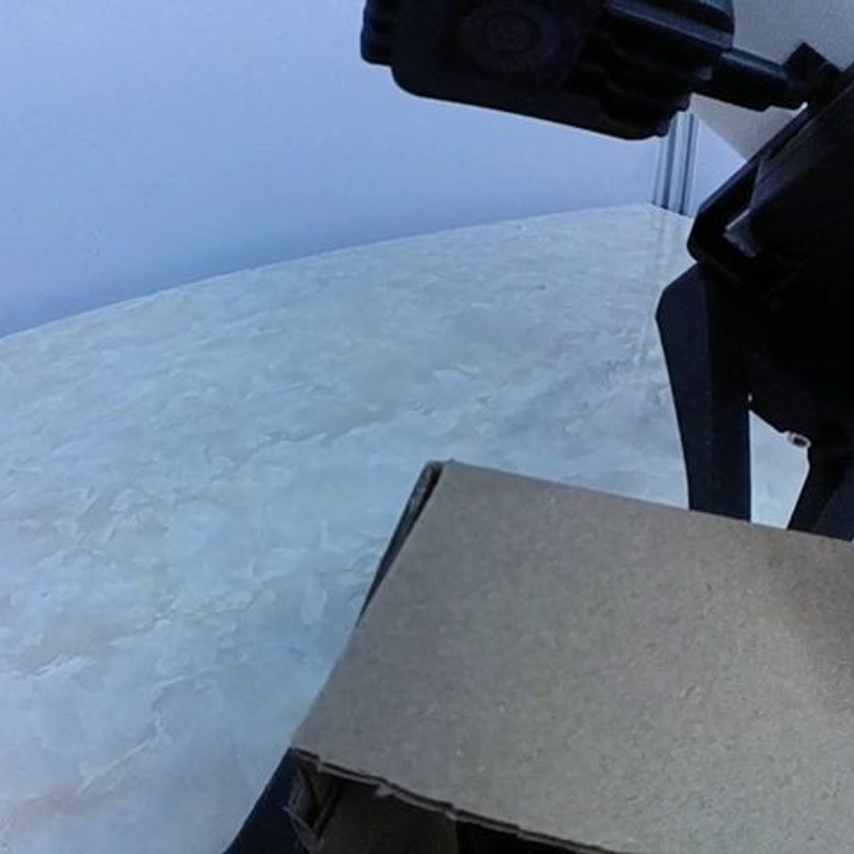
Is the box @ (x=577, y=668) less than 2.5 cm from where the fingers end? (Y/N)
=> N.
